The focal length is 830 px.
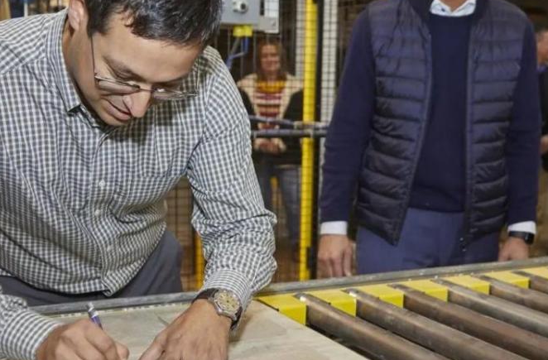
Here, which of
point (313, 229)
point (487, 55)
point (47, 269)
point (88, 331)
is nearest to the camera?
point (88, 331)

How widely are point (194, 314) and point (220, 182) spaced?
41 centimetres

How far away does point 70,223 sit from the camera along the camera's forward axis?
1.81 m

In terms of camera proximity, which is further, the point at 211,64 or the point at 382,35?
the point at 382,35

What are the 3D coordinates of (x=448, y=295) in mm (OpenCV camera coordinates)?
(438, 289, 2072)

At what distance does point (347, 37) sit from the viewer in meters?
5.71

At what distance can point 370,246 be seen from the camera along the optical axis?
3.01 meters

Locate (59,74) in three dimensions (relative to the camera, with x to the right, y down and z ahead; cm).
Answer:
(-43, -21, 168)

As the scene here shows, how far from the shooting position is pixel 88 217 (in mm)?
1822

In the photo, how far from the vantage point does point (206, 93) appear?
186 cm

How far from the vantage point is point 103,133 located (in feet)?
5.75

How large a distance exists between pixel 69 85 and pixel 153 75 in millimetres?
253

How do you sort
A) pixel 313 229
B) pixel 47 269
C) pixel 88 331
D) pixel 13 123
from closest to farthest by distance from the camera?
1. pixel 88 331
2. pixel 13 123
3. pixel 47 269
4. pixel 313 229

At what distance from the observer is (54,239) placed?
6.12 feet

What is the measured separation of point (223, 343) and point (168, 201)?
18.5 feet

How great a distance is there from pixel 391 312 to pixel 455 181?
115 cm

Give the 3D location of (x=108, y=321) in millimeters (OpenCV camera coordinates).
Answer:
(-354, 304, 1785)

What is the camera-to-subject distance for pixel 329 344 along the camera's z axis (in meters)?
1.67

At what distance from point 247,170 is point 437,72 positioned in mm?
1209

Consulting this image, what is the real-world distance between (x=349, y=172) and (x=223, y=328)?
1494mm

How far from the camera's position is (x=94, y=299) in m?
2.03

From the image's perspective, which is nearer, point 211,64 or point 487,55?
point 211,64
